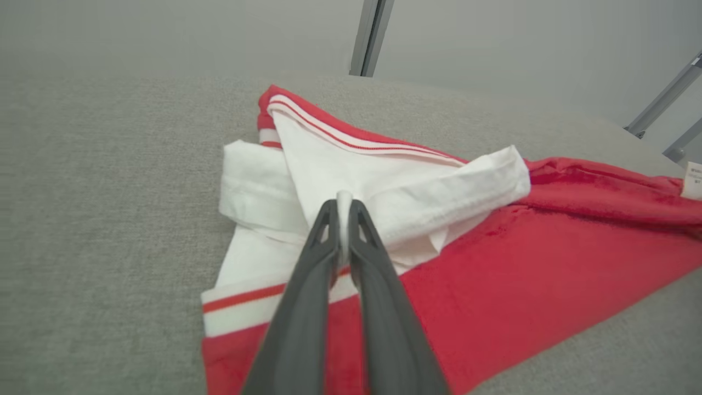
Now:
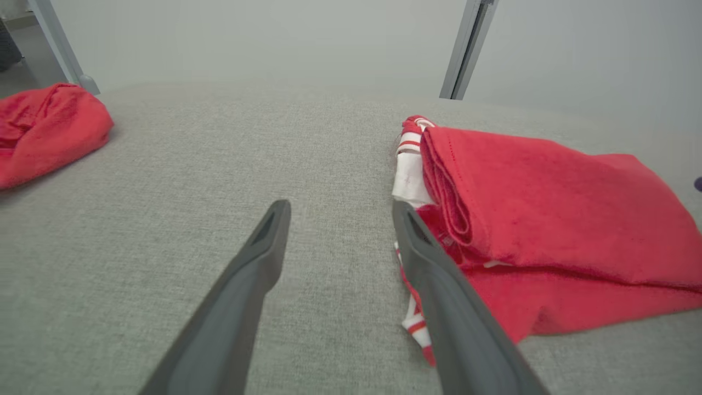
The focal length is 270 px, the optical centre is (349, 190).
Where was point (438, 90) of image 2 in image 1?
[349, 62]
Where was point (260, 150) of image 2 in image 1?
[72, 160]
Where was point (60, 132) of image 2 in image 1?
out of view
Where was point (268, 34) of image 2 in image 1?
out of view
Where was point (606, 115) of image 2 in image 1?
[504, 90]
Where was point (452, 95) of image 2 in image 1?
[363, 68]
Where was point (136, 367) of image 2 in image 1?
out of view
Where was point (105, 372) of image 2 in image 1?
out of view
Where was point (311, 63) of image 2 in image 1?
[194, 25]
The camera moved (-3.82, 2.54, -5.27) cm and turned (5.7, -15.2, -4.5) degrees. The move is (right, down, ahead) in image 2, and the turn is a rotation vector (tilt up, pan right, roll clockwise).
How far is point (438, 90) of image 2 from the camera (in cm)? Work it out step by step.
Same point in image 1: (349, 62)
Lens distortion: small
Corrected for the turn = (349, 62) rotated by (-5.7, 15.2, 4.5) degrees = (430, 92)
Parallax in x = 430 − 438 = -8 px, too small to triangulate
Depth ≈ 68.1 cm
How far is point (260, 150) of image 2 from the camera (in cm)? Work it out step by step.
Same point in image 1: (72, 160)
Lens distortion: too large to triangulate
Depth ≈ 25.1 cm
